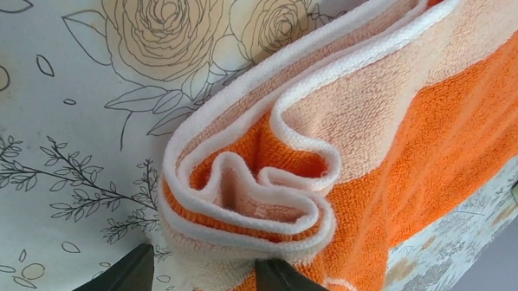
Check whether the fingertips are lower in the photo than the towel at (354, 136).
yes
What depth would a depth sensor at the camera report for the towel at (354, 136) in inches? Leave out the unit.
5.6
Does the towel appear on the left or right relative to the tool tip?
right
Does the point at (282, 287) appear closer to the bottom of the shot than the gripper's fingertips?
yes
